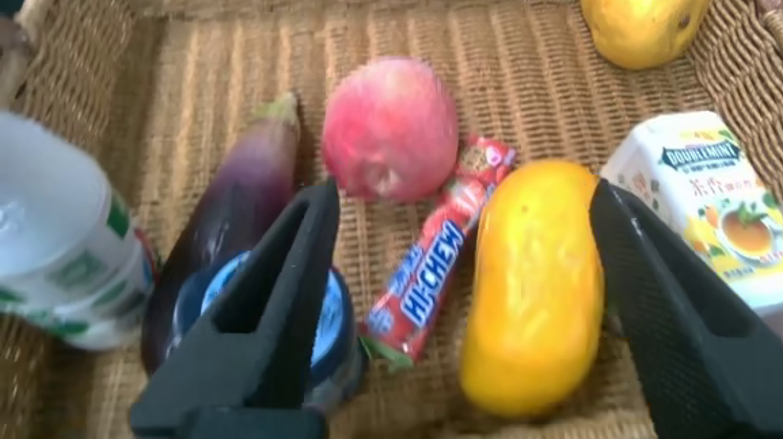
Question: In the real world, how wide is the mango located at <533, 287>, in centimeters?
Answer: Maybe 5.5 centimeters.

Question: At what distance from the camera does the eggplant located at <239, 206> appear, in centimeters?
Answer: About 19.5 centimeters from the camera.

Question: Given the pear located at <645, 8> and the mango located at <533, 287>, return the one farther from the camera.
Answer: It would be the pear.

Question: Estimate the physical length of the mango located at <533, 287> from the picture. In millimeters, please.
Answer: Maybe 114 millimeters.

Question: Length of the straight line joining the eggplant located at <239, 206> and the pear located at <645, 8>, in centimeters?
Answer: roughly 25.2 centimeters

